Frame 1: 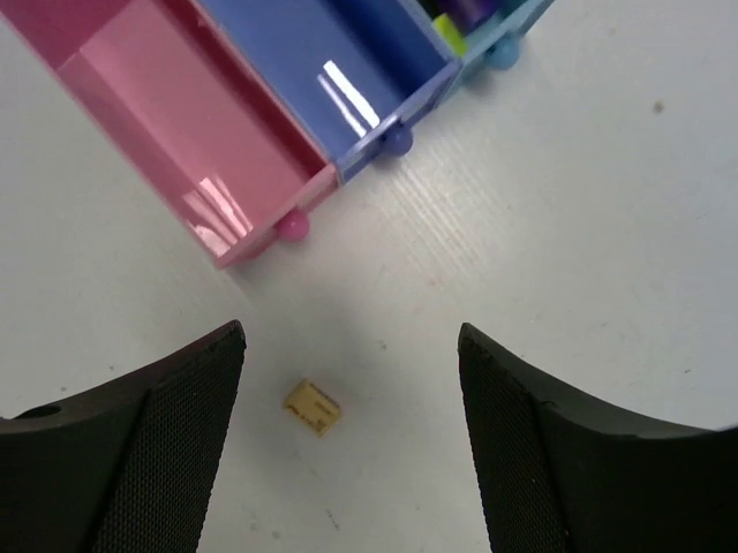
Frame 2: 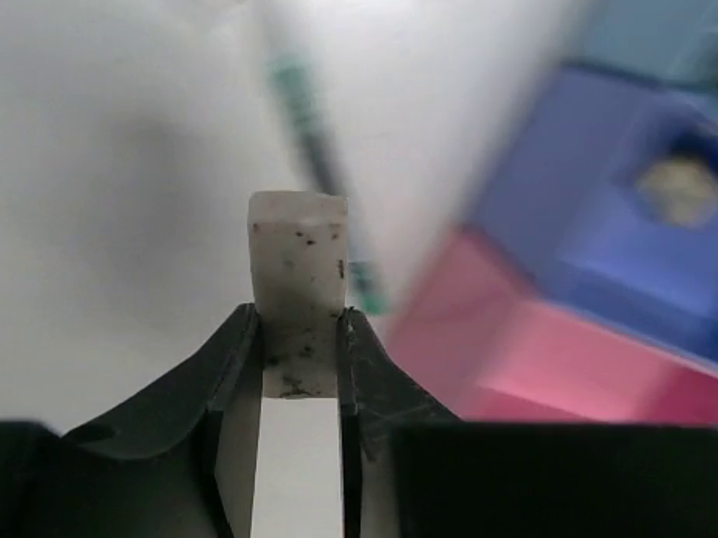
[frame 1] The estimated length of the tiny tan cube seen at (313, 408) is 1.3 inches.
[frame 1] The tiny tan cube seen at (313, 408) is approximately 0.9 inches in width.
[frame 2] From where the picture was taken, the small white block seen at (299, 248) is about 4.9 inches away.
